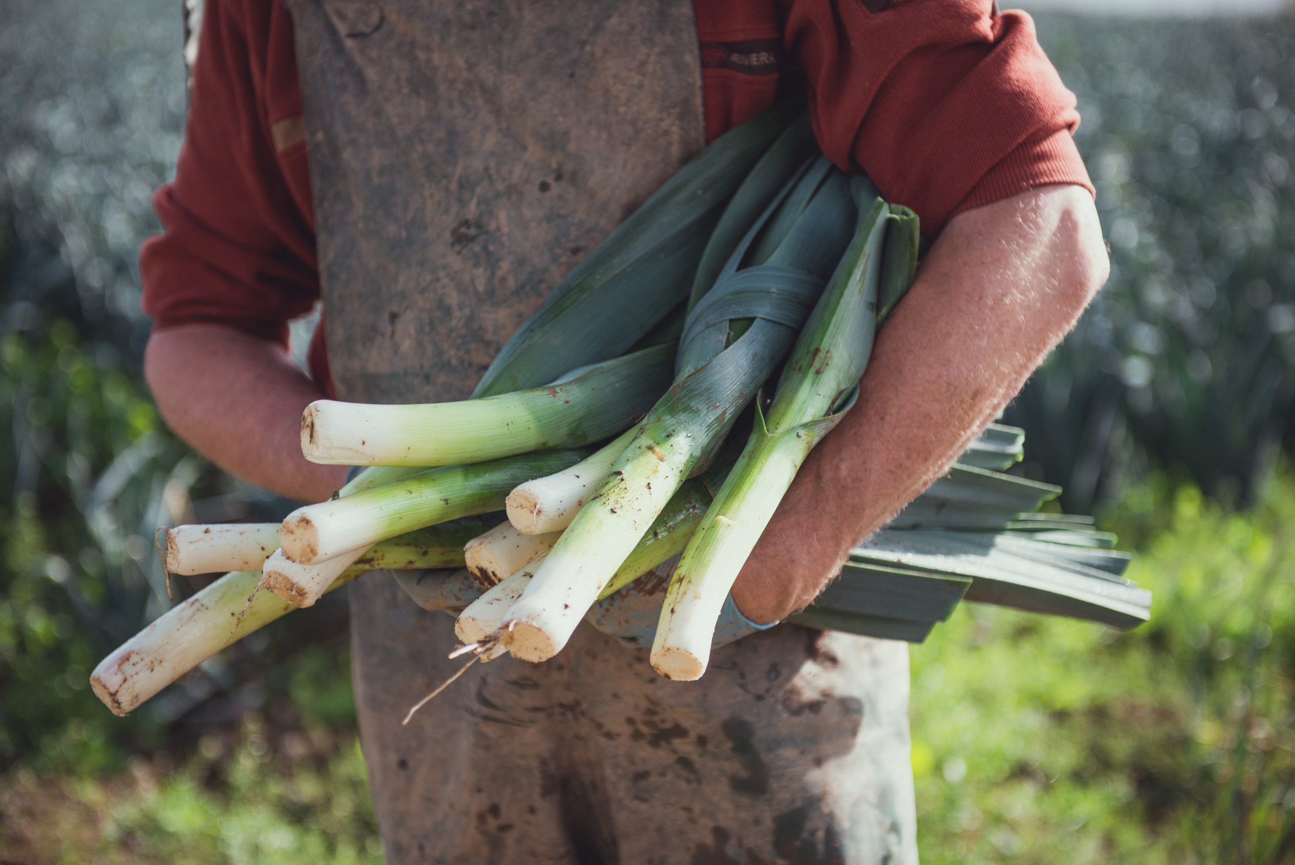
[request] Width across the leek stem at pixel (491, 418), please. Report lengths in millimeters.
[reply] 30 mm.
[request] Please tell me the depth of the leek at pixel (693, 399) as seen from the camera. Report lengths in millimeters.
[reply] 605 mm.
